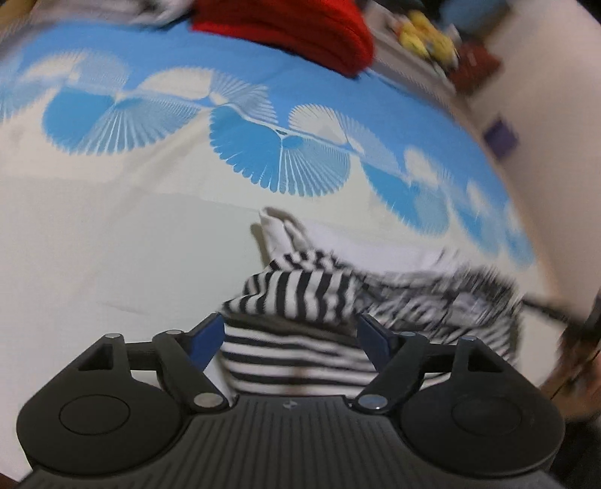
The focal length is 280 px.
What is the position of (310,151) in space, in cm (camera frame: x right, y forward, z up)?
(3.1, 46.8, 17.3)

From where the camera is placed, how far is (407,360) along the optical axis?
0.254ft

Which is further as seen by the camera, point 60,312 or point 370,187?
point 370,187

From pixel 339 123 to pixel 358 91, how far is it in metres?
0.279

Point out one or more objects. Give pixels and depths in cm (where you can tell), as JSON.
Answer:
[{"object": "bed sheet", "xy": [150, 233], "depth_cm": 27.4}, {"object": "small black-and-white striped garment", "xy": [300, 293]}, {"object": "yellow soft toy", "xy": [424, 34], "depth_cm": 106.8}]

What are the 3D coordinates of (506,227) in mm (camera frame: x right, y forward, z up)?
(747, 763, 80)

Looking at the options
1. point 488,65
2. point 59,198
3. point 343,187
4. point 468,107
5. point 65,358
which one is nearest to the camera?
point 65,358

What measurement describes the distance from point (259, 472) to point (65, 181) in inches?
14.43

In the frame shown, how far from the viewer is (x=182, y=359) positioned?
78mm

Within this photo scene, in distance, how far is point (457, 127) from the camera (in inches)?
43.39

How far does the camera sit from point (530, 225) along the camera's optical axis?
34.37 inches

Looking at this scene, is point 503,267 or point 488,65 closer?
point 503,267

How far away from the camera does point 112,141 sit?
30.5cm

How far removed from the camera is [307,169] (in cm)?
43.7

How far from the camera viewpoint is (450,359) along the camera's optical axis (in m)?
0.078

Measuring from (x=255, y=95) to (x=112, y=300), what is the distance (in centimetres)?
45.5

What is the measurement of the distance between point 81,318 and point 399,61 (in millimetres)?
1600

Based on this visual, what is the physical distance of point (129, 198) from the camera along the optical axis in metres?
0.281
